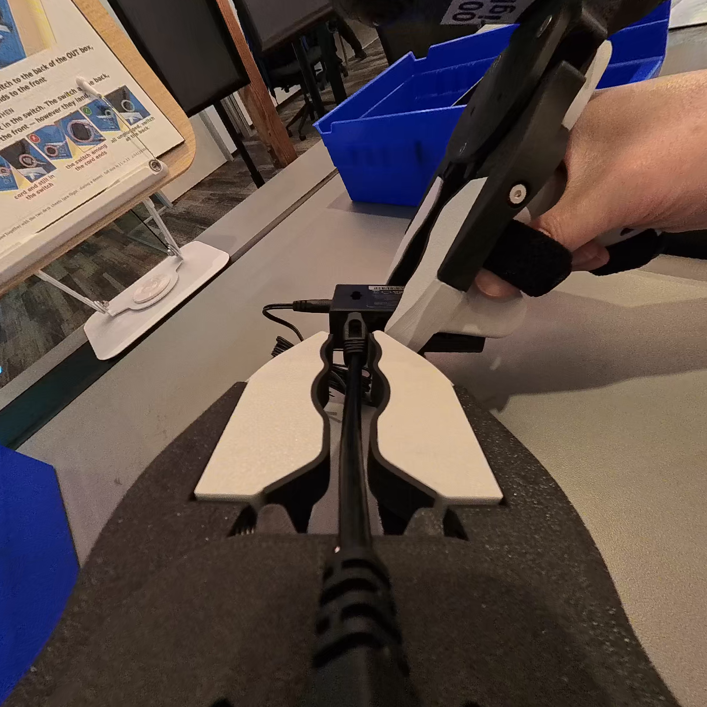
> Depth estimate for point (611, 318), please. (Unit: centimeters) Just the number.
20.6
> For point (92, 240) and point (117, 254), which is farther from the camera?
point (92, 240)
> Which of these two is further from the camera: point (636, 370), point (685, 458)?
point (636, 370)
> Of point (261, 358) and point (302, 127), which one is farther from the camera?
point (302, 127)
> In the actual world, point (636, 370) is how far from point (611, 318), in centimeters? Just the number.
4.3
